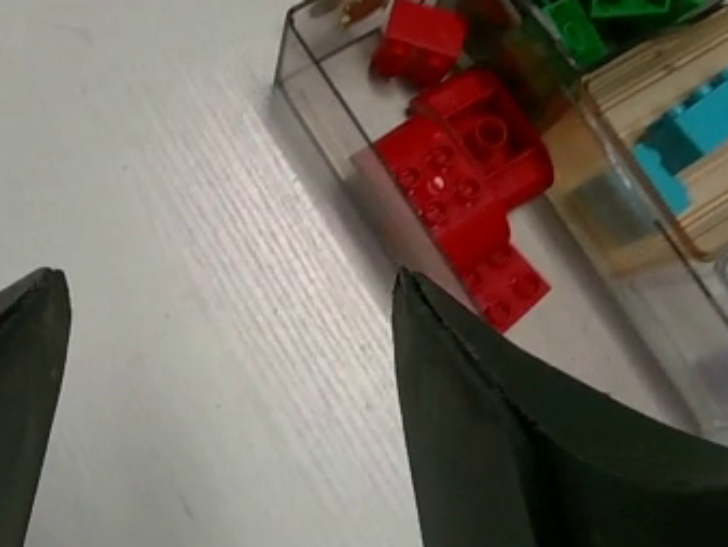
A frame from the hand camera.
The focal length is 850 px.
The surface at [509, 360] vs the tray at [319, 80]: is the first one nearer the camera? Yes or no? yes
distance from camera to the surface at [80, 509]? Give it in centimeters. approx. 31.7 centimeters
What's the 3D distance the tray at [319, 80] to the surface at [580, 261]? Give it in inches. approx. 5.5 inches
